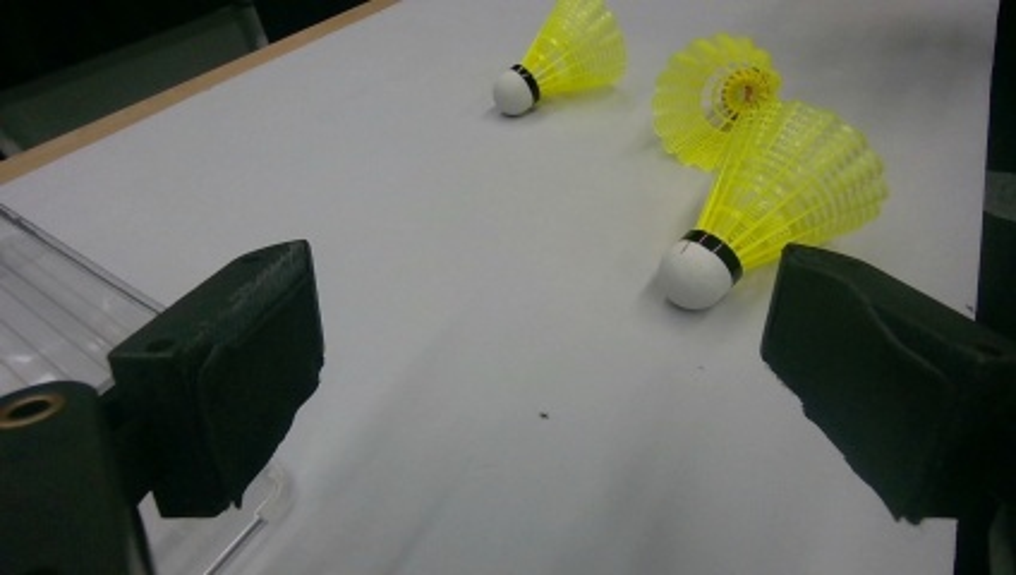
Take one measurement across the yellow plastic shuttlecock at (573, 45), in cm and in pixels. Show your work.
Real size ≈ 7.2 cm
Endpoints: (511, 67), (620, 30)
Size in pixels = √((620 - 511)² + (67 - 30)²) = 115 px
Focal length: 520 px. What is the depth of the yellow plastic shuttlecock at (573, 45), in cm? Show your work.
Depth = focal length × real size / size in pixels = 520 × 7.2 / 115 = 32.6 cm
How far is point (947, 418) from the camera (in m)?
0.063
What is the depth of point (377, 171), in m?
0.304
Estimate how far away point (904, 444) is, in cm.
6.9
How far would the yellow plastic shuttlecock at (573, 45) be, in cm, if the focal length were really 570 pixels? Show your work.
Depth = focal length × real size / size in pixels = 570 × 7.2 / 115 = 35.7 cm
